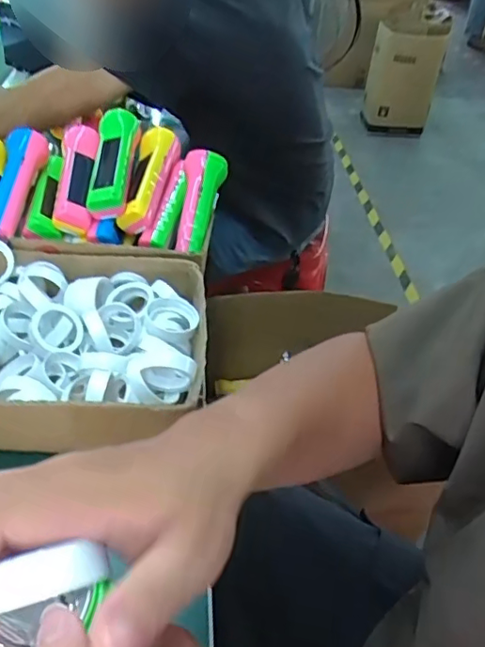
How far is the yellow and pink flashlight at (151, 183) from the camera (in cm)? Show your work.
Edge pixels: (167, 128), (134, 234)
Physical span ~ 13.5 cm
Span in pixels = sqrt((167 - 134)**2 + (234 - 128)**2) = 111 px
Focal length ~ 560 px
Distance = focal length * physical span / span in pixels = 560 * 13.5 / 111 = 68.1 cm
